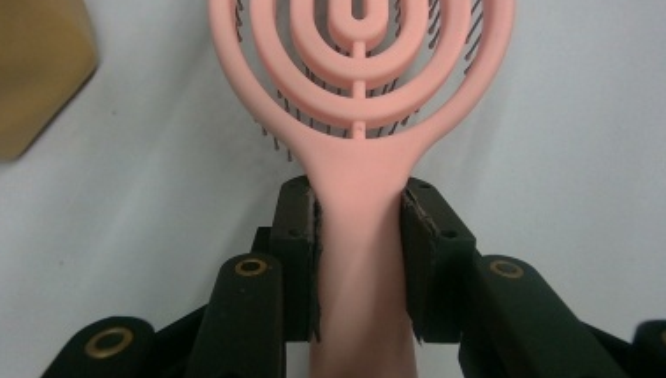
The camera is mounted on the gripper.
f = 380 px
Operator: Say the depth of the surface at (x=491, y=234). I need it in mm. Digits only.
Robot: 126
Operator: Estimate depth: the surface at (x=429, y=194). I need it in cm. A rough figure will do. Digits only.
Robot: 8
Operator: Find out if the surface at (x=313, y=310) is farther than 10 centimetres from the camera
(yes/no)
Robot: no
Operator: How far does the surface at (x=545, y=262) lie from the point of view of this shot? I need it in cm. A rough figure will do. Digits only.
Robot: 13
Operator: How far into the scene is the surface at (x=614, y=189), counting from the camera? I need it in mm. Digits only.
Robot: 132
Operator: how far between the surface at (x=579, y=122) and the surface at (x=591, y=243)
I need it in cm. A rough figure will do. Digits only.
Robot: 4
